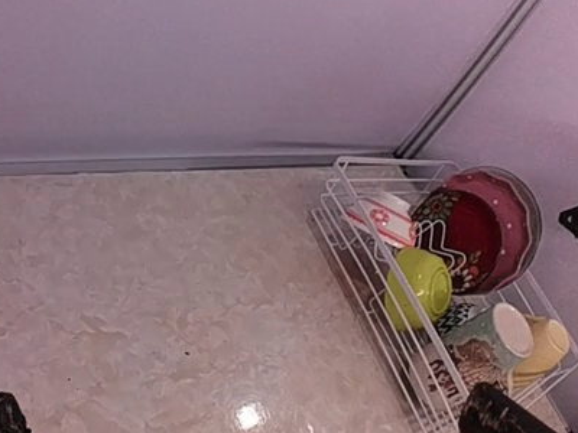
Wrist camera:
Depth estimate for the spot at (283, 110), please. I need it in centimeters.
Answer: 75.3 cm from the camera.
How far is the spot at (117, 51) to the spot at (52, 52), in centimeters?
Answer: It's about 7.4 cm.
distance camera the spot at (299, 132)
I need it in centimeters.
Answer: 82.1 cm, roughly.
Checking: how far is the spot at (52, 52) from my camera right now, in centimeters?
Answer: About 47.2 cm.
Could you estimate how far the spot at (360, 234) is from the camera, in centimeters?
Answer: Depth: 65.2 cm.
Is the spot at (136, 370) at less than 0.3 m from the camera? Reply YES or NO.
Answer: NO.
